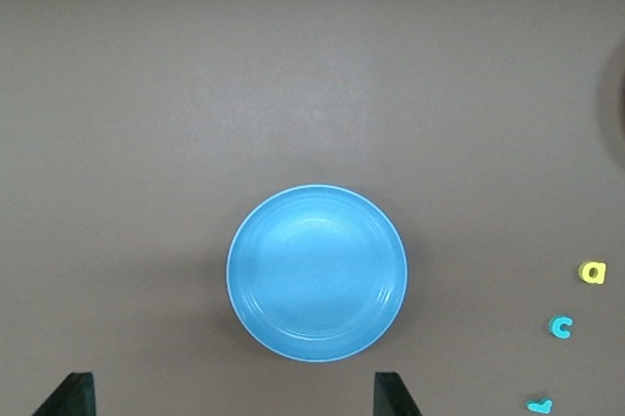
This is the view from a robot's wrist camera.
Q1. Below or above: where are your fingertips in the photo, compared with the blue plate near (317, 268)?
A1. The fingertips appear below the blue plate near (317, 268) in the photo.

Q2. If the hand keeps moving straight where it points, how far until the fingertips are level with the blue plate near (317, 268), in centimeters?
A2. 37.2 cm more.

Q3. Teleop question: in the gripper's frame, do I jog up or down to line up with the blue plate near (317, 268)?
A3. You'd move down.

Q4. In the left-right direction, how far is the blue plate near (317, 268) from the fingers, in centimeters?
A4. It comes to 6.8 cm to the right.

